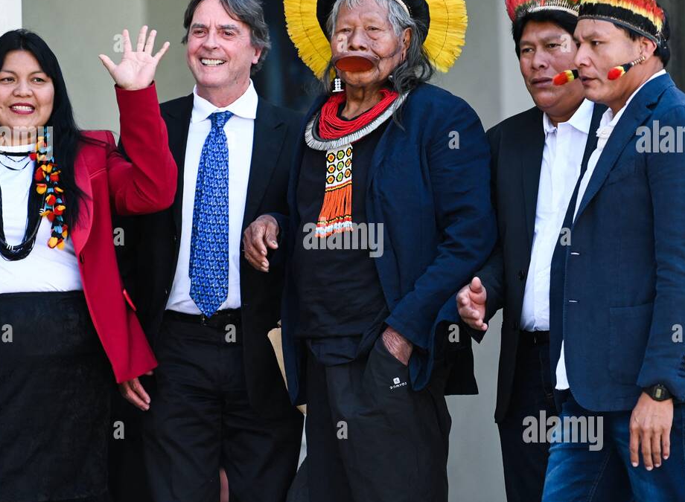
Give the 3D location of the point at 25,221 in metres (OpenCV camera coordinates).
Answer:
(-0.94, -0.09, 8.84)

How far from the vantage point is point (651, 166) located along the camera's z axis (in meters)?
7.78

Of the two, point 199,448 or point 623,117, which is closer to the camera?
point 623,117

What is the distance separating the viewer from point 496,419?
29.8 ft

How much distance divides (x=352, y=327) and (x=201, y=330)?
87cm

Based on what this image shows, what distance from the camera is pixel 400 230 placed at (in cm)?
875

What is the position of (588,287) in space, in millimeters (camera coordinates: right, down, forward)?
(661, 98, 7980)

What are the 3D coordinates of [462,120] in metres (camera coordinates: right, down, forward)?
(0.36, -0.39, 9.01)

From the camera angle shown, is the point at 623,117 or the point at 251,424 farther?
the point at 251,424

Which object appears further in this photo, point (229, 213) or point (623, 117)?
point (229, 213)

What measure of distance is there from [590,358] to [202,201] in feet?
6.90

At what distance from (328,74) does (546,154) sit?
0.81 metres

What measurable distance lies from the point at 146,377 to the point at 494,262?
1.30m

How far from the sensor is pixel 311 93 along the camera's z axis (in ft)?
33.1

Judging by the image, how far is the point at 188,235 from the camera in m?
9.63

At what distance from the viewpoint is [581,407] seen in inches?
316

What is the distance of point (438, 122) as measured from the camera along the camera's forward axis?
8940 millimetres

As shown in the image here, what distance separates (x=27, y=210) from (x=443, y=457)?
1446mm

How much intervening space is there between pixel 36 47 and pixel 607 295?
7.29 ft

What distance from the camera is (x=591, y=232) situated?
799 cm

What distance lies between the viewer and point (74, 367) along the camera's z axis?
352 inches
